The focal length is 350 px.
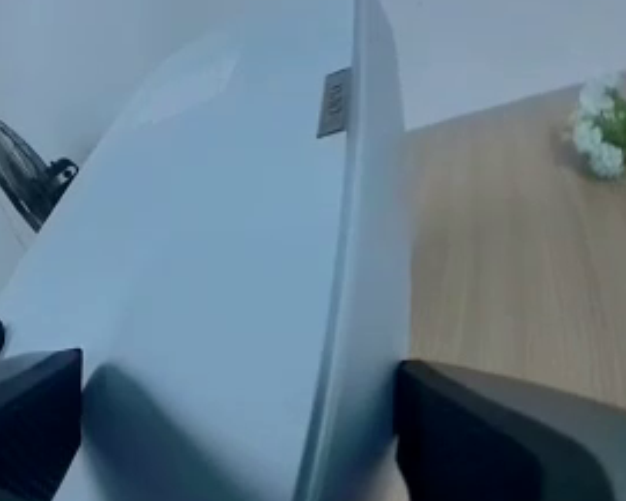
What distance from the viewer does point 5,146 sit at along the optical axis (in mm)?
942

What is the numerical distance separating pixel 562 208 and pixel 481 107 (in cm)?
37.8

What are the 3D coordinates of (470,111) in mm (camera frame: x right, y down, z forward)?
(334, -274, 681)

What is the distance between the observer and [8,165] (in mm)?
969

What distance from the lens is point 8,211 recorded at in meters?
1.79

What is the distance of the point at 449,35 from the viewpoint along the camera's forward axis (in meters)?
0.60

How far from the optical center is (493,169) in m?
0.50

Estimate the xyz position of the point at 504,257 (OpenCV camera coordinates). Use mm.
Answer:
(208, 12, 374)

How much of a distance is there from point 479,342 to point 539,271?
100 mm

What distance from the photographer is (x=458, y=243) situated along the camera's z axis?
421mm

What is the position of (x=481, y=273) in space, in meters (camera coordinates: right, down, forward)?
(0.179, 0.027, 0.371)

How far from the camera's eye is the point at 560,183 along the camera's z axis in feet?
1.35

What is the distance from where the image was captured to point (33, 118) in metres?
1.23

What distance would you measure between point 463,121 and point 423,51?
0.16 m

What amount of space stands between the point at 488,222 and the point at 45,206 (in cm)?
139.2

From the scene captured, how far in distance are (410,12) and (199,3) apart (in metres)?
0.50

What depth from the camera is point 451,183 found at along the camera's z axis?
525 millimetres
